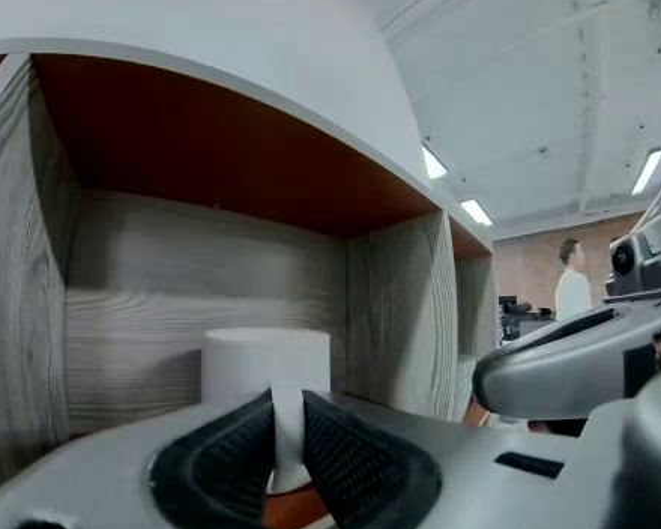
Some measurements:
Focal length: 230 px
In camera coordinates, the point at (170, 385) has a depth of 14.2 cm.
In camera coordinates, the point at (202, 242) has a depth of 18.2 cm.
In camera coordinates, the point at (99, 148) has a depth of 8.5 cm.
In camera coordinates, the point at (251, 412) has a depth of 7.7 cm.
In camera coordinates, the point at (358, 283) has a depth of 28.7 cm.
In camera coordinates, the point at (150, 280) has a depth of 14.7 cm.
